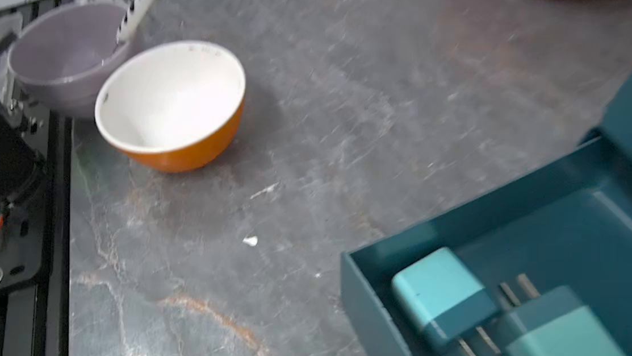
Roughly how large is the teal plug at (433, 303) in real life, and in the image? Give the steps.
Real size ≈ 4.3 cm
Opposite edges: (410, 320), (473, 275)
Size in pixels = √((473 - 410)² + (320 - 275)²) = 77 px
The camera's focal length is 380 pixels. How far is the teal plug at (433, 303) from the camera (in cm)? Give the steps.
Distance from the camera = focal length × real size / size in pixels = 380 × 4.3 / 77 = 21.2 cm
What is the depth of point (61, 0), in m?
0.504
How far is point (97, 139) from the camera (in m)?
0.358
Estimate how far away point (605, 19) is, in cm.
37.0
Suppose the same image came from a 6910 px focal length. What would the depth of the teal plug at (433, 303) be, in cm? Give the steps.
Distance from the camera = focal length × real size / size in pixels = 6910 × 4.3 / 77 = 385.9 cm
